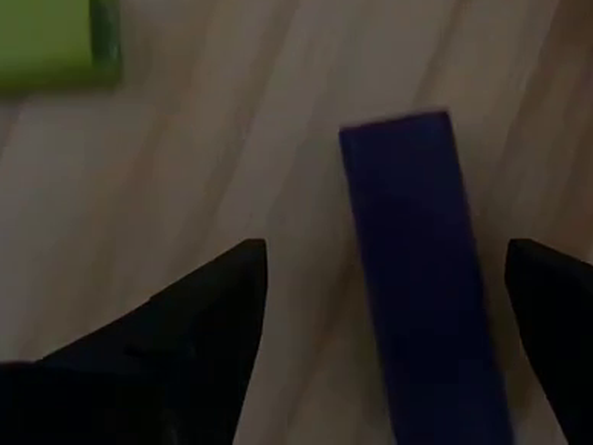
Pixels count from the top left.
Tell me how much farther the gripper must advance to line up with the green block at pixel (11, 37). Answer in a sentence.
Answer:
The green block at pixel (11, 37) lies ahead of the gripper tips, along the gripper axis, by 14 millimetres.
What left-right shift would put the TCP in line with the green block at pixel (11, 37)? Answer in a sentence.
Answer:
Seen from the wrist camera, the green block at pixel (11, 37) is offset from the fingertips by 82 millimetres left.
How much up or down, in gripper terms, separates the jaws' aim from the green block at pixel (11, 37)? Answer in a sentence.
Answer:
The up/down offset of the green block at pixel (11, 37) from the tool axis, in the gripper's own frame, is 47 millimetres up.
